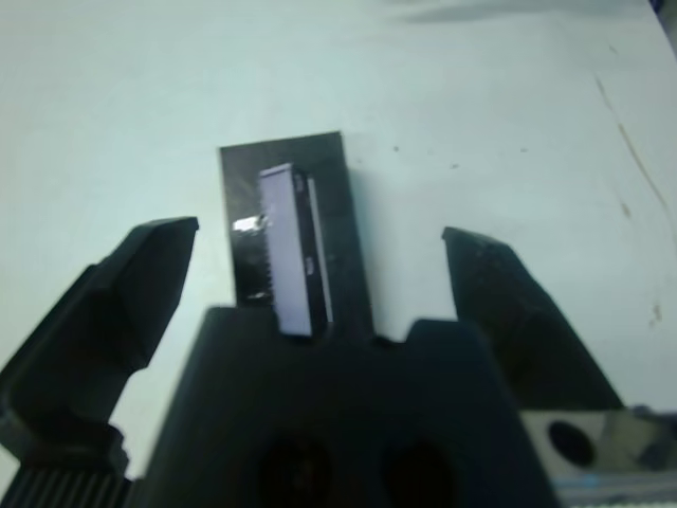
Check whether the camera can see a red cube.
no
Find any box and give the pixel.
(288,242)
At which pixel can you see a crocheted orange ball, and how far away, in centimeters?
I can't answer that: there isn't a crocheted orange ball in the photo.
